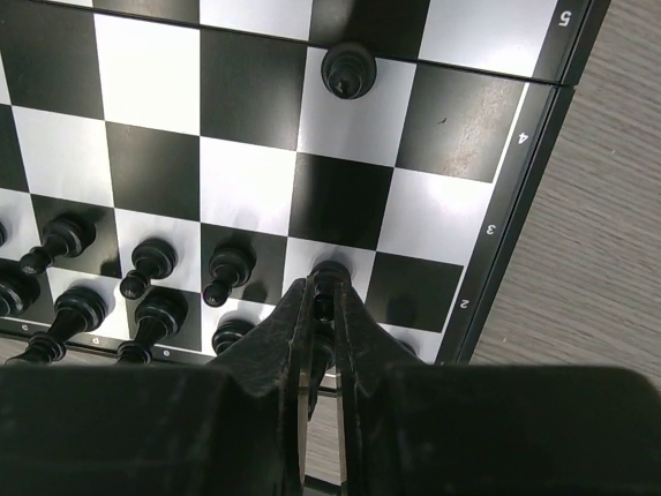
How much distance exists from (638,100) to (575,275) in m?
0.066

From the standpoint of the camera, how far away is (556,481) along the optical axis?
30 millimetres

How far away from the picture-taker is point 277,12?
0.404 feet

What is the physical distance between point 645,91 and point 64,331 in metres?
0.216

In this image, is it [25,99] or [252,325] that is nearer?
[25,99]

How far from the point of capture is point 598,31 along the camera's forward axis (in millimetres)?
120

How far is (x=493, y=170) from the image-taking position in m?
0.140

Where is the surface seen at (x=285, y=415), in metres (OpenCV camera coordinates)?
(-0.007, 0.027, 0.073)

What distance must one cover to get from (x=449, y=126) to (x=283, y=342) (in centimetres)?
8.3

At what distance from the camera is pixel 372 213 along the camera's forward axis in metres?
0.152

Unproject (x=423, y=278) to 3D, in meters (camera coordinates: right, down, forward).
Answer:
(0.034, 0.011, 0.163)

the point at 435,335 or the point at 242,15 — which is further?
the point at 435,335

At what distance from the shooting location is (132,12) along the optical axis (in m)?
0.127

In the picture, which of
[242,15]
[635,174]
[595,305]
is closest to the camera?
[242,15]

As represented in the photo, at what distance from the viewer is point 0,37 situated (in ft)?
0.439

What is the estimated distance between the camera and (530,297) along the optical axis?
181mm

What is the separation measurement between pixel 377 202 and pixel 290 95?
0.144 feet

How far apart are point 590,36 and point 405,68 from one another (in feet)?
0.164

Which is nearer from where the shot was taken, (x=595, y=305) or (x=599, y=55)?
(x=599, y=55)

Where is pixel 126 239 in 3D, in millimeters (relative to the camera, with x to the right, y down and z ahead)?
(-75, -3, 166)

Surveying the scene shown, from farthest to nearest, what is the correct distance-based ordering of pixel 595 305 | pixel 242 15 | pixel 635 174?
pixel 595 305, pixel 635 174, pixel 242 15

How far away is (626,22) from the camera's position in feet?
0.427

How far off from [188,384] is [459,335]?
153 millimetres
